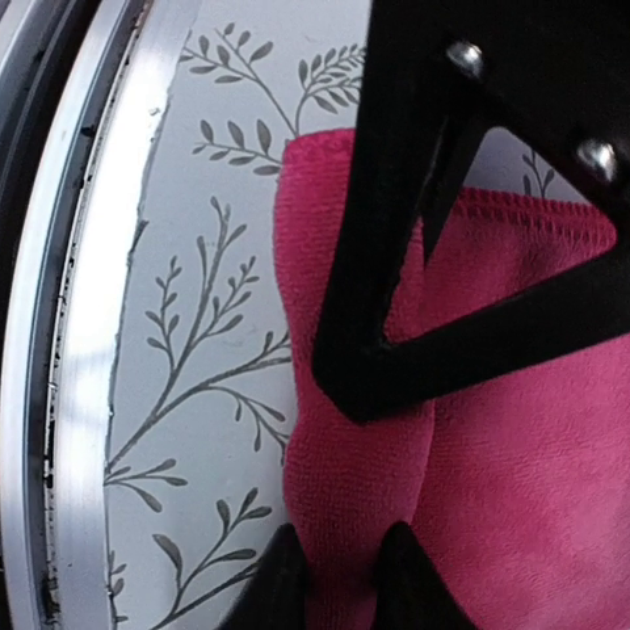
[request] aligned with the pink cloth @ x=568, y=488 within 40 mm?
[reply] no
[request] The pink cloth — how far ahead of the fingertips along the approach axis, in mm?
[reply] 20 mm ahead.
